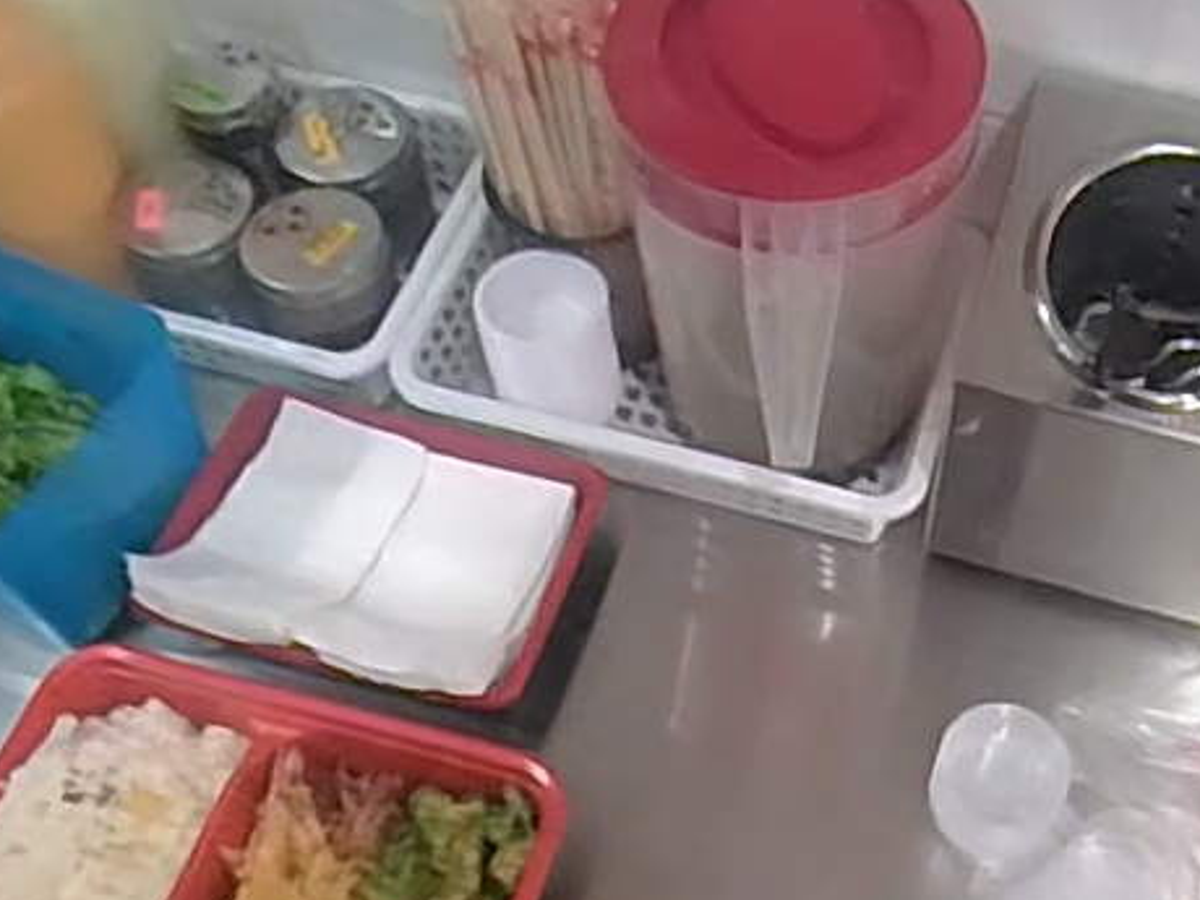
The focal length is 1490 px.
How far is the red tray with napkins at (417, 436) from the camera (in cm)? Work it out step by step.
Edge pixels: (183, 497), (568, 595)
True size ≈ 17.2 cm
Apparent size = √((568 − 183)² + (595 − 497)²) = 397 px
Depth = focal length × true size / apparent size = 1490 × 17.2 / 397 = 64.6 cm
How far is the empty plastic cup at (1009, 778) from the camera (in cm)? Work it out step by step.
Edge pixels: (1000, 702), (1000, 875)
True size ≈ 6.7 cm
Apparent size = 875 − 702 = 173 px
Depth = focal length × true size / apparent size = 1490 × 6.7 / 173 = 57.7 cm
